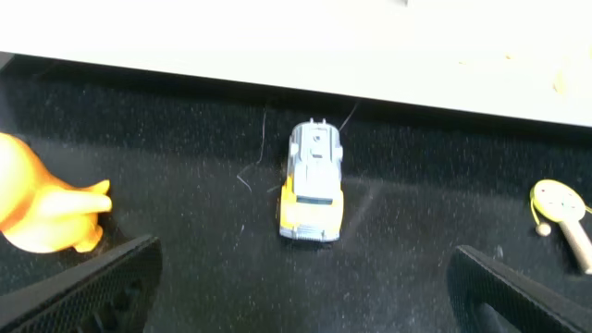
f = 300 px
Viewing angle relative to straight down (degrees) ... 34
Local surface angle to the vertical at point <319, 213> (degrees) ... 53
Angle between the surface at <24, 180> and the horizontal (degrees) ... 75
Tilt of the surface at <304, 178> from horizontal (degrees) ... 9
